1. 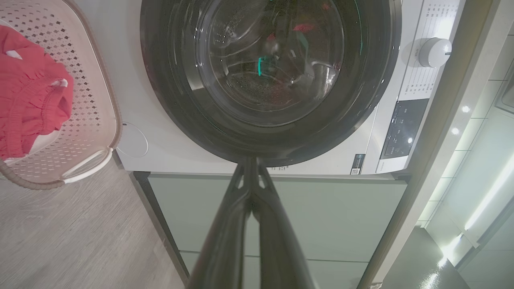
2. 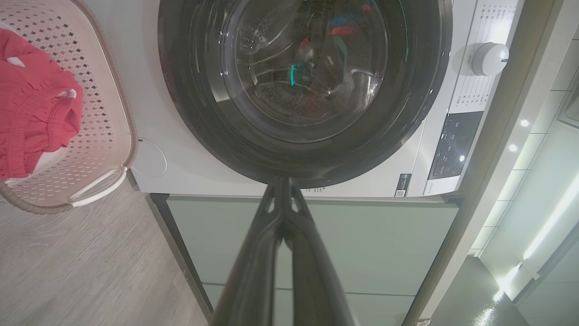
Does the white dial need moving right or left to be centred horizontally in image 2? Left
